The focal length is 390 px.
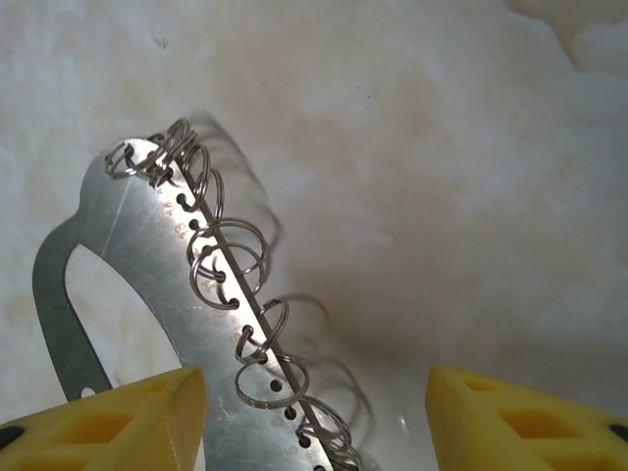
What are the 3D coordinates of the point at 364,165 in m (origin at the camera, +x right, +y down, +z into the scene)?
(0.016, -0.023, 0.121)

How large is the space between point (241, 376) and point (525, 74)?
12.9cm

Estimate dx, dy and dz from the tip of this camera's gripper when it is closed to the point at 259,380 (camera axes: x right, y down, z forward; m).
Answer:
(-0.019, 0.012, 0.035)

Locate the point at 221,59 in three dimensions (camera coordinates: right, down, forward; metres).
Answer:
(-0.032, -0.061, 0.130)

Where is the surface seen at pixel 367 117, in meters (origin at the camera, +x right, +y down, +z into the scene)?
(0.017, -0.038, 0.121)

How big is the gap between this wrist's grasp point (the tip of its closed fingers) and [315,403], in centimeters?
3.7

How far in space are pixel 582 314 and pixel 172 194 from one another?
5.27 inches

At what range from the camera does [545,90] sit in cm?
11.1

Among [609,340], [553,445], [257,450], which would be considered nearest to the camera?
[553,445]

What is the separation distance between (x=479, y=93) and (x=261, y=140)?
6.9cm

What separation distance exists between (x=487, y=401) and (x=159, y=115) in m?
0.130

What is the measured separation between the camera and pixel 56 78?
14.3 centimetres

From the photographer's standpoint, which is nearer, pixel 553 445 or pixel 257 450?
pixel 553 445

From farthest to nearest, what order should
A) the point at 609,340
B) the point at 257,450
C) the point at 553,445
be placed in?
the point at 257,450 > the point at 609,340 > the point at 553,445

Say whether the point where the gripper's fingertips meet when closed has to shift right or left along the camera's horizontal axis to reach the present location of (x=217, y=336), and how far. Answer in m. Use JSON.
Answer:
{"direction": "left", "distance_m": 0.034}

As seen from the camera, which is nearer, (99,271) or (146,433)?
(146,433)

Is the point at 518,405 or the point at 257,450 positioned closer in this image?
the point at 518,405

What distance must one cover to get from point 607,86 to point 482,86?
1.32 inches

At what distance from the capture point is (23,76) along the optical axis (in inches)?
5.74

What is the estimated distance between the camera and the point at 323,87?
12.3 centimetres

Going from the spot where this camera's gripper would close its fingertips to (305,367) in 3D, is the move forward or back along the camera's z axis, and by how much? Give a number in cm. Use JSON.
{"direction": "forward", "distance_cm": 3.3}

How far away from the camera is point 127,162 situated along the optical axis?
137 mm

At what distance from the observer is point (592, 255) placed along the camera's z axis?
0.358 ft

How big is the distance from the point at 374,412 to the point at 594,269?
0.078m

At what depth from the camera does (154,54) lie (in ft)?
0.443

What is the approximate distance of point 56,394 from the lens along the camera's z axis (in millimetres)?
144

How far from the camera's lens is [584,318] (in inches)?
4.32
